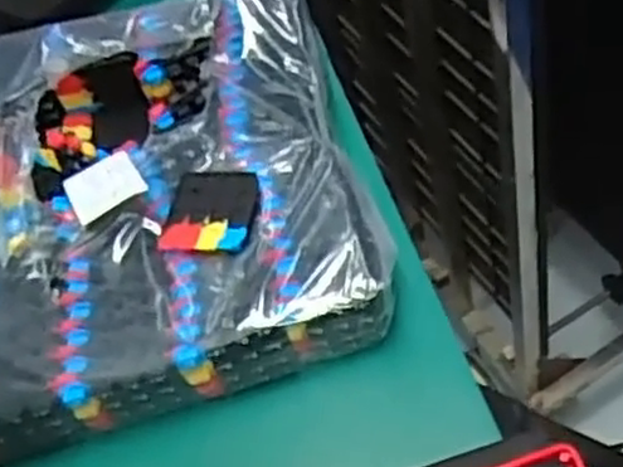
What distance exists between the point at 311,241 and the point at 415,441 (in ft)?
0.404

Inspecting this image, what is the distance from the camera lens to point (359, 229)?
470 mm

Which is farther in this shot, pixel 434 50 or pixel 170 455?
pixel 434 50

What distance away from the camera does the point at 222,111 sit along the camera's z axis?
1.824 feet

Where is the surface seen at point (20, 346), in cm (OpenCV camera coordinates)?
(-14.0, 5.7, 47.1)

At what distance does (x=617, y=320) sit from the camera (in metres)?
1.184

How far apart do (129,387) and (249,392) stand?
2.38 inches

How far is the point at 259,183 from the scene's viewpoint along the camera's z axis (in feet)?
1.650

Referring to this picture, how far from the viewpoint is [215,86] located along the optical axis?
565 mm

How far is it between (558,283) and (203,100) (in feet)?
3.330

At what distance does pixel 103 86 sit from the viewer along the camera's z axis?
61.8 cm

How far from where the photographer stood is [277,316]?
1.459ft

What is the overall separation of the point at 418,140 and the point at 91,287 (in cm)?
67.7

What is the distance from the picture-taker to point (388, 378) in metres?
0.473

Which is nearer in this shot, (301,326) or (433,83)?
(301,326)

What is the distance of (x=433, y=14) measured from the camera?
0.837m

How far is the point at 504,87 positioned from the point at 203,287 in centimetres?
42.9

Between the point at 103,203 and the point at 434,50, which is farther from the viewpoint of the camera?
the point at 434,50

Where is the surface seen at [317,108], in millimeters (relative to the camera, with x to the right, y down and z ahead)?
(7, -78, 541)

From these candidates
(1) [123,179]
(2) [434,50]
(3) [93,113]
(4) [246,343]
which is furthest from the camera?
(2) [434,50]

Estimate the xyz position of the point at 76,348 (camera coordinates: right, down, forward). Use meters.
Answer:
(-0.112, 0.057, 0.462)

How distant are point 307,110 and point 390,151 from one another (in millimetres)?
711

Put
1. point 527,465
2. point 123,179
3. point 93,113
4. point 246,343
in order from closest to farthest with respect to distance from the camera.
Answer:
1. point 527,465
2. point 246,343
3. point 123,179
4. point 93,113
